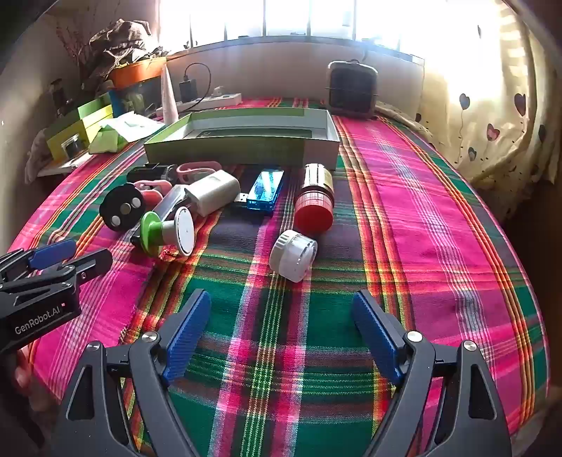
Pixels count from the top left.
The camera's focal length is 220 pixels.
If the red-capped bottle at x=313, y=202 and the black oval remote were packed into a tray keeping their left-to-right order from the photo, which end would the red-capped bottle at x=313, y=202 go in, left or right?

Right

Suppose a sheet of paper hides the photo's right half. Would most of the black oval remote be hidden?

No

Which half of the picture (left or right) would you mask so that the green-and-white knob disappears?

Left

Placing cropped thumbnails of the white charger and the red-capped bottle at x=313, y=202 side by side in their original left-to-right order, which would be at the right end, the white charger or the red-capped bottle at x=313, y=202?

The red-capped bottle

